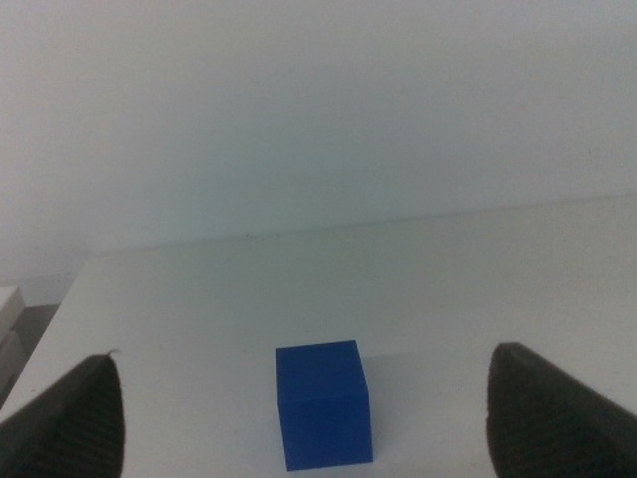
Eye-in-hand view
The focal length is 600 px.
Prompt: What is the distance between the camera and point (636, 425) (mm)? A rough figure will do. Leave out the unit.
Response: 86

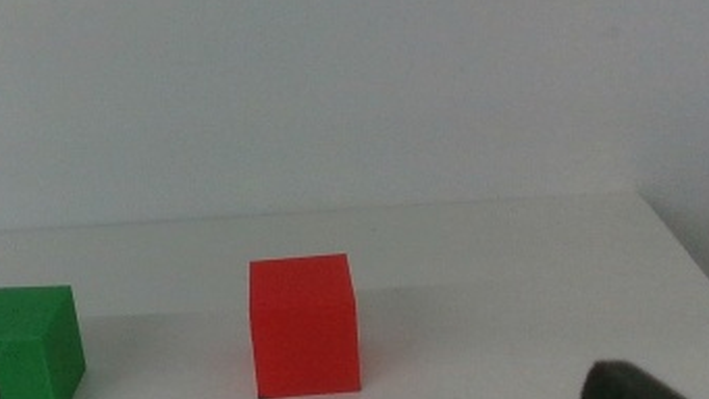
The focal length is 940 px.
Prompt: What is the distance between the camera and point (358, 385) (mm)? A rough figure will do. Leave out the unit.
Response: 452

